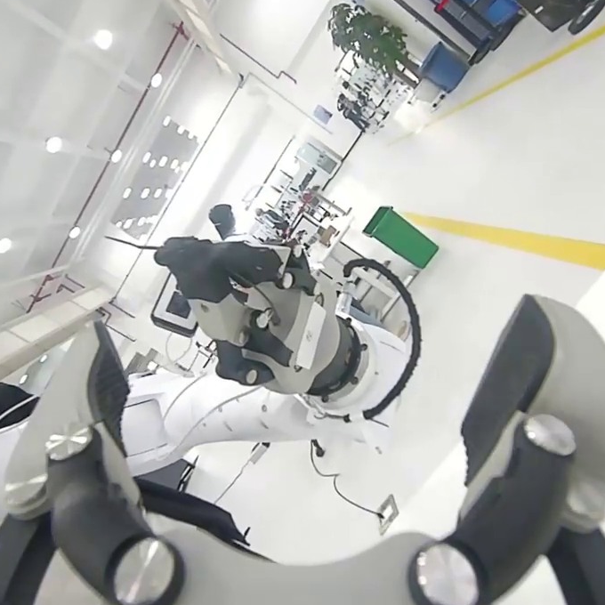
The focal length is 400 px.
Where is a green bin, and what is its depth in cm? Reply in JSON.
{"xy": [390, 228], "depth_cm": 272.2}
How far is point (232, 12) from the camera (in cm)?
860.2
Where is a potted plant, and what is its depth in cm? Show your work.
Location: (361, 32)
Edge pixels: (330, 16), (409, 59)
Apparent size = √((409 - 330)² + (59 - 16)²) = 90 px
Physical size ≈ 135.4 cm
Depth = focal length × physical size / apparent size = 400 × 135.4 / 90 = 601.8 cm
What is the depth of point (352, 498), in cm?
210.0
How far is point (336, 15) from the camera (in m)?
5.845
